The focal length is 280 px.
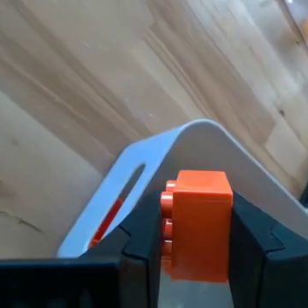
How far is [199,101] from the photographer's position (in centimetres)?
25.4

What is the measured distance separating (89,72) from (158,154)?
98 millimetres

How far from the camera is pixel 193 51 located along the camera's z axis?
25.1 centimetres

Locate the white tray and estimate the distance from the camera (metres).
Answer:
(202,135), 0.161 metres

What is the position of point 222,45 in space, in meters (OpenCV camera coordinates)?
(0.066, -0.105, 0.268)

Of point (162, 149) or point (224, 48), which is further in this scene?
point (224, 48)

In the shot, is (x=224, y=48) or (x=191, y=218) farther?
(x=224, y=48)

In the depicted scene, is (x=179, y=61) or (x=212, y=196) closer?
(x=212, y=196)

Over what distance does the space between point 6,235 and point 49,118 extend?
82mm

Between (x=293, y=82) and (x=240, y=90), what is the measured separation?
0.287ft

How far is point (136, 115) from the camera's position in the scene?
0.224 metres

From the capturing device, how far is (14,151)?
0.183m

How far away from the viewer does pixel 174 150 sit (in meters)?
0.148

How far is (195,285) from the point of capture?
249 millimetres

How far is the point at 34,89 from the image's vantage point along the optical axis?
189 millimetres

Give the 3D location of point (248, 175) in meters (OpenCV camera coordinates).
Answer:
(0.066, 0.015, 0.191)

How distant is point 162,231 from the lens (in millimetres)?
90

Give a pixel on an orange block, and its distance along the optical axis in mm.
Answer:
(196, 224), 88 mm

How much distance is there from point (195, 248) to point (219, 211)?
14mm
